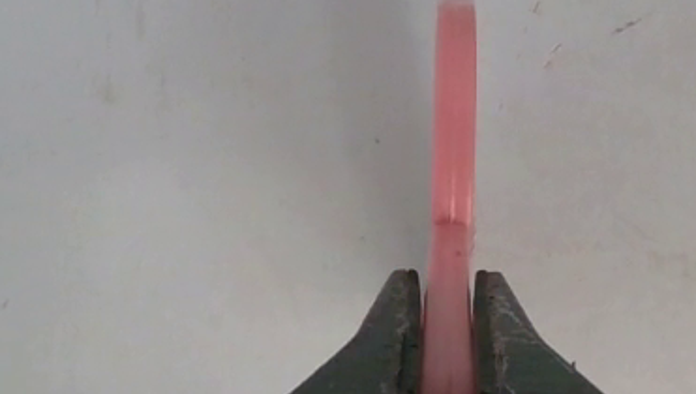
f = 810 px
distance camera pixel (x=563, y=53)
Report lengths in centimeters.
approximately 30.2 centimeters
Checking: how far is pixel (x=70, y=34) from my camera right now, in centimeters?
approximately 34.3 centimeters
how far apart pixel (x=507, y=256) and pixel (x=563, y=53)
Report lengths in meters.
approximately 0.081 meters
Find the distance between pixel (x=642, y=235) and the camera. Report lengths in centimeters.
approximately 29.1 centimeters
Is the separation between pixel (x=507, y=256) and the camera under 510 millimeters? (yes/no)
yes
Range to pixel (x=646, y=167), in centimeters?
approximately 29.3 centimeters
